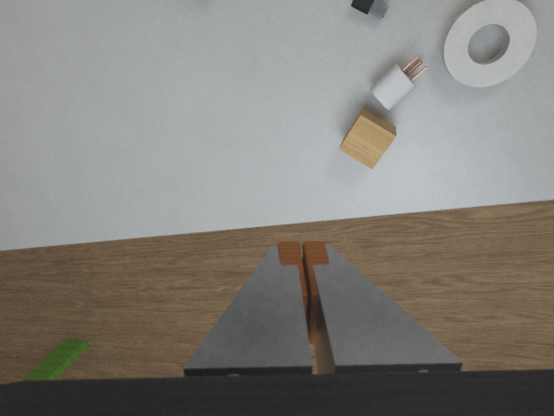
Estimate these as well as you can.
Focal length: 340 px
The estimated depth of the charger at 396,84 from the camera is 327 mm.
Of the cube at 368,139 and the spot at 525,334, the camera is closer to the cube at 368,139.
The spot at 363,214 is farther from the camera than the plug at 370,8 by 104 mm.
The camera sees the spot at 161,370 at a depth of 2004 mm.
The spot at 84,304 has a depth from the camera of 1940 mm.
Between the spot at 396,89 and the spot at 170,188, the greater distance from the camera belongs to the spot at 170,188.
